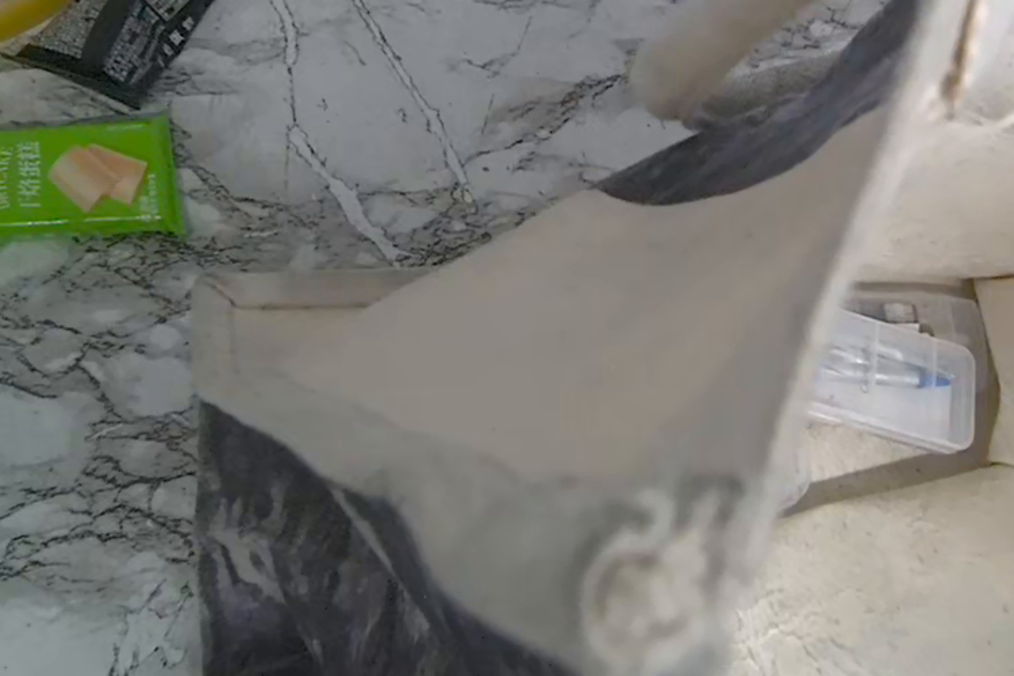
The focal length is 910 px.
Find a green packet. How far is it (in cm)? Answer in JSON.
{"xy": [87, 180], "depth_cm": 34.0}
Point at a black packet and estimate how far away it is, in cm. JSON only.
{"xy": [122, 27], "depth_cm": 36.2}
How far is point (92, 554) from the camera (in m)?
0.301
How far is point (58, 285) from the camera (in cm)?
33.5
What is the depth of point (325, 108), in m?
0.391
